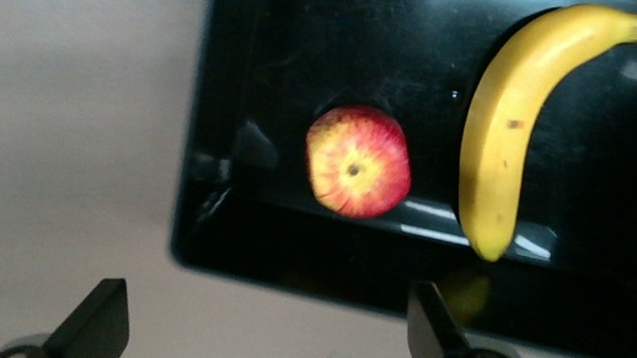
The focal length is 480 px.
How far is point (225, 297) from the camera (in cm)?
39.9
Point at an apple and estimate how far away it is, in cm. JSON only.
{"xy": [358, 154], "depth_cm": 28.9}
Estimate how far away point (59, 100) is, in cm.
37.0
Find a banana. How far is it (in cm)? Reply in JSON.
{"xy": [568, 35], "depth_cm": 28.9}
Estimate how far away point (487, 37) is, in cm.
32.9
